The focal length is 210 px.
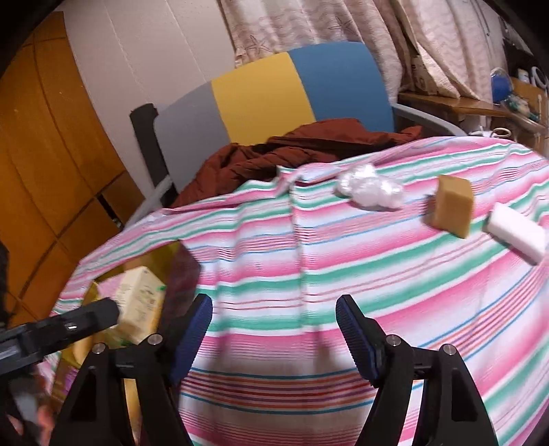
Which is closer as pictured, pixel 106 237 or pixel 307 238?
pixel 307 238

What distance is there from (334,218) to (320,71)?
794 mm

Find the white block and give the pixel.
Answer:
(518, 235)

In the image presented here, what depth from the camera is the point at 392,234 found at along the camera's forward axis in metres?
0.215

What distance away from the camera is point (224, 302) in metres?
0.218

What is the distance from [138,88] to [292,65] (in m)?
0.937

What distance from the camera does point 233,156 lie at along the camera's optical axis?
0.583 metres

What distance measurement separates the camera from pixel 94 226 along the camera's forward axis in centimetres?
85.7

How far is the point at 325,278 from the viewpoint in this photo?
7.92 inches

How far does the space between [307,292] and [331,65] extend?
3.063ft

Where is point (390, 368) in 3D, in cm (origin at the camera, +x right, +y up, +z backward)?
(4.0, -4.5, -5.5)

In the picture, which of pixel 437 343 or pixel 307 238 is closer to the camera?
pixel 437 343

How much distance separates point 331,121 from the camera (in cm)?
48.2

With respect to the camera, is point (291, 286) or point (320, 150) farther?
point (320, 150)

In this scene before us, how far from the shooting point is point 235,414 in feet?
0.405

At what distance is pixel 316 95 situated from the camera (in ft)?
2.345

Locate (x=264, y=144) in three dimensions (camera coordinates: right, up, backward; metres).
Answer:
(-0.025, 0.259, -0.533)

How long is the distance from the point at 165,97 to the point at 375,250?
131.7 cm

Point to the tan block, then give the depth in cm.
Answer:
[452, 210], 16.3 cm
